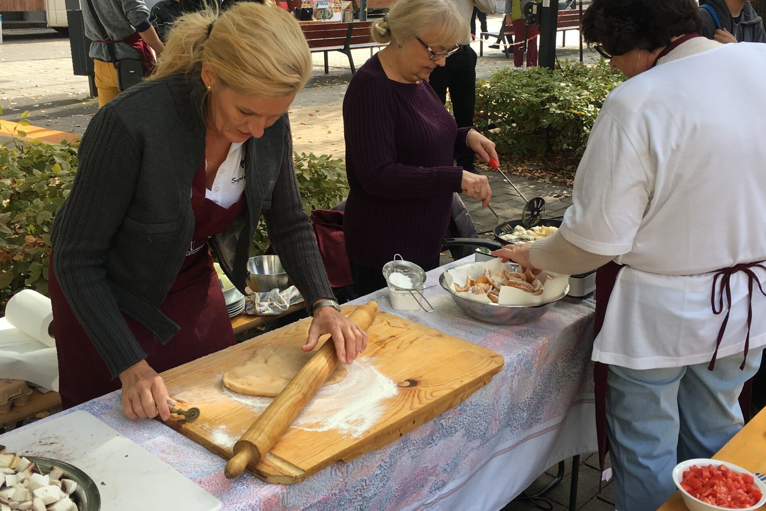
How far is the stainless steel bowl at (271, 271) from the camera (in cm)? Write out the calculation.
Opposite edges: (246, 282), (290, 282)
Actual size ≈ 20.3 cm
Size in the image = 290 - 246 = 44 px
Focal length ≈ 810 px
Depth = focal length · actual size / size in the image = 810 · 20.3 / 44 = 373.7 cm
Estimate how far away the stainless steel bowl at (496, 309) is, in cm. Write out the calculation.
Opposite edges: (439, 278), (544, 313)
Actual size ≈ 32.0 cm
Size in the image = √((544 - 439)² + (313 - 278)²) = 111 px
Depth = focal length · actual size / size in the image = 810 · 32.0 / 111 = 233.5 cm
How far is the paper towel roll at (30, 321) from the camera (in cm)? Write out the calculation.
Opposite edges: (13, 296), (55, 346)
Actual size ≈ 21.6 cm
Size in the image = √((55 - 13)² + (346 - 296)²) = 65 px
Depth = focal length · actual size / size in the image = 810 · 21.6 / 65 = 269.2 cm
